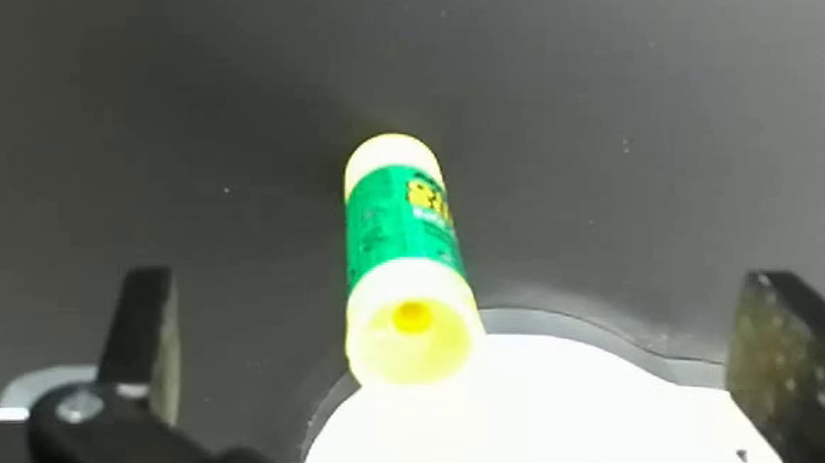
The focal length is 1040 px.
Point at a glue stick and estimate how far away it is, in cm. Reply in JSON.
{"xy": [414, 318], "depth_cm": 24.1}
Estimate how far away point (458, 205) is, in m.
0.341
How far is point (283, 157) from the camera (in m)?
0.339
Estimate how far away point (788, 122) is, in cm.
32.3
